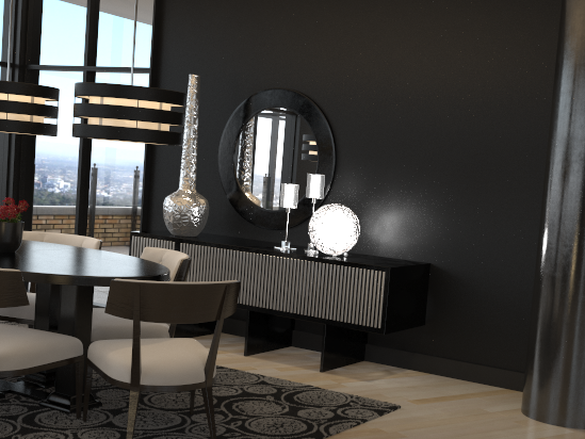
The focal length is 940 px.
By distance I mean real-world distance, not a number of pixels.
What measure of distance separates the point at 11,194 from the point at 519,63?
4.79 m

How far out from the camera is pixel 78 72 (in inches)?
328

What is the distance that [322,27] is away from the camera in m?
6.96

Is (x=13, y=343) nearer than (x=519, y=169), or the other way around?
(x=13, y=343)

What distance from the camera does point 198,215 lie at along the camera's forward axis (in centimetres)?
709

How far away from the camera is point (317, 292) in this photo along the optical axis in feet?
20.6

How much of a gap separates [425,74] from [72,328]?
9.93 ft

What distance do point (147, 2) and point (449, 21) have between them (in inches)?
108

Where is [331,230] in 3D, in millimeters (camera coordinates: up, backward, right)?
(-75, -6267, 265)

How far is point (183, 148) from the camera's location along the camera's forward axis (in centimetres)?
715

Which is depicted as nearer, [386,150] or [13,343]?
[13,343]

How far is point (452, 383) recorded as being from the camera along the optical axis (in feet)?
20.4

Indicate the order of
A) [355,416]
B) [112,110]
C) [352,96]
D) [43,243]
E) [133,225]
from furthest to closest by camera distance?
[133,225] > [352,96] > [43,243] > [355,416] > [112,110]

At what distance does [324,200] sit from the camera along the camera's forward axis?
22.8ft

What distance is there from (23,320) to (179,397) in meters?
1.07

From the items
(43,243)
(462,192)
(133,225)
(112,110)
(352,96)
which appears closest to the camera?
(112,110)

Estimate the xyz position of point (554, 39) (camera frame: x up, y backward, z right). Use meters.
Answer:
(1.15, -5.98, 1.68)

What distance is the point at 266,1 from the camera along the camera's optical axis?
23.7 ft

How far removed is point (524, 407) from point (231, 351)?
224 centimetres

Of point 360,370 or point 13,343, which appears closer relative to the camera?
point 13,343

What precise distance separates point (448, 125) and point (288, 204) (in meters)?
1.26

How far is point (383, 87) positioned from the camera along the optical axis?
6.68 metres

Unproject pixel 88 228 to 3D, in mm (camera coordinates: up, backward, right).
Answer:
(-82, -8277, -1752)
